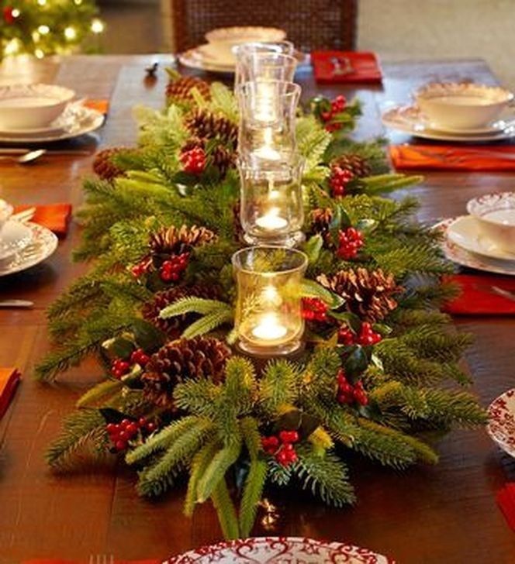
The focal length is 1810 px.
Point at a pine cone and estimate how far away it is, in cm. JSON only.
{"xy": [183, 366], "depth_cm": 193.3}
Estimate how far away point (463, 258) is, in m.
2.532
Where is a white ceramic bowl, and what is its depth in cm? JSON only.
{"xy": [461, 104], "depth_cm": 322.0}
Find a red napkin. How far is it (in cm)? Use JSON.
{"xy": [355, 63], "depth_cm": 370.8}
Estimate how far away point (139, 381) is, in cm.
199.4
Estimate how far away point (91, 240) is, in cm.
251.0
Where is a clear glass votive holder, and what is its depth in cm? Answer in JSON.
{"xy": [269, 300], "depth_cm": 200.9}
